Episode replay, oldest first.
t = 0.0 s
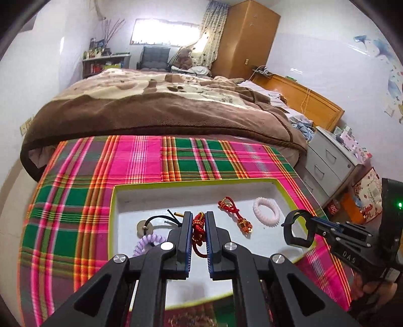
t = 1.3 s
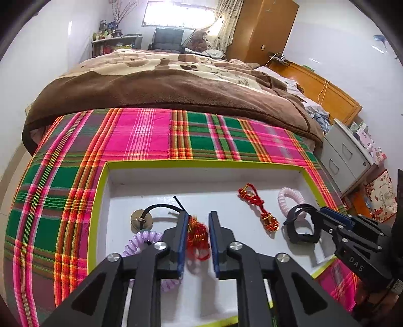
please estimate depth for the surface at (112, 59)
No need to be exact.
Roughly 606 mm.
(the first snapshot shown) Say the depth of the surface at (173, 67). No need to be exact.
Roughly 1984 mm.
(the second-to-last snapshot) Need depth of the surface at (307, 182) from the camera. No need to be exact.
Roughly 941 mm.
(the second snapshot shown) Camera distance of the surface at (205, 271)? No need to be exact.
Roughly 121 mm.
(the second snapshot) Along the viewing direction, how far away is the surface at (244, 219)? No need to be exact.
Roughly 165 mm.
